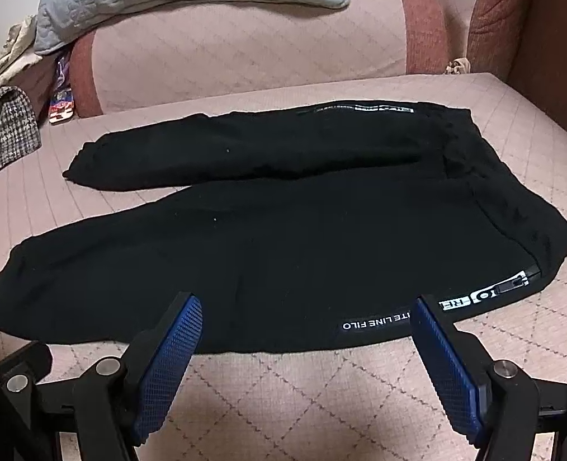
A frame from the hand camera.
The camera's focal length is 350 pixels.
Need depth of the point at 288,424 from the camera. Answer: 17.2cm
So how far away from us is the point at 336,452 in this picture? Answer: 15.5cm
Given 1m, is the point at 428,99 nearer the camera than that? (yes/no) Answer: Yes
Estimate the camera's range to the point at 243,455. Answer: 15.9cm
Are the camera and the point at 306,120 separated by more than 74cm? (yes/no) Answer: No
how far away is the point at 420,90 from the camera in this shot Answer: 49.9cm
